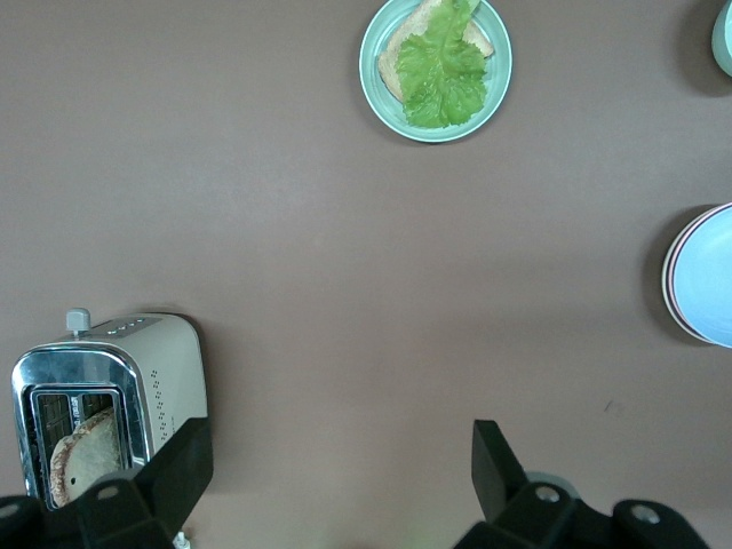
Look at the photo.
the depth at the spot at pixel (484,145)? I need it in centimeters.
It's 61.2 cm away.
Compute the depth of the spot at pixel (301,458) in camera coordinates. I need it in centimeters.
The depth is 68.6 cm.
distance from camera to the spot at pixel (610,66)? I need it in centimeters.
59.2 cm, roughly.
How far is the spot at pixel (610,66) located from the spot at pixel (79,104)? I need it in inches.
About 29.0 in.
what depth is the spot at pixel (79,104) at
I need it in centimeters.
That's 62.2 cm.
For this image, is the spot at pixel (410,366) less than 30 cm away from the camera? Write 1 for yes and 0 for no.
0
